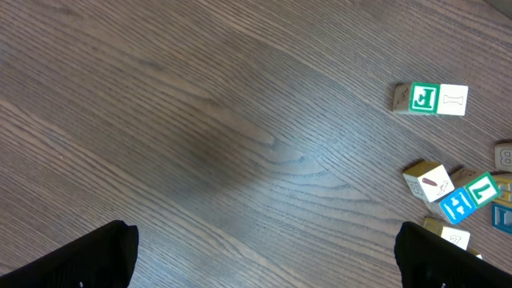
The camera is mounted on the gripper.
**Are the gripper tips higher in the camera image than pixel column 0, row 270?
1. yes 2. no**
1.

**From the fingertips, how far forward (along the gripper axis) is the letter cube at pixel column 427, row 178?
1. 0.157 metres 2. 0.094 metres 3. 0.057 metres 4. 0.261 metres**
1.

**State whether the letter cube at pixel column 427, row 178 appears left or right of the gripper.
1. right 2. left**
1.

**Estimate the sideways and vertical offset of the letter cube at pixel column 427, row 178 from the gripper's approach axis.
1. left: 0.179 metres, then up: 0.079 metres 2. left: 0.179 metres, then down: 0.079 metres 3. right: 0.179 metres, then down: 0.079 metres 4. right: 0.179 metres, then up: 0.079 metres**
3.

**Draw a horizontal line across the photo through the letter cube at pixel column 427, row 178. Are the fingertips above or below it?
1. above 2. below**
2.

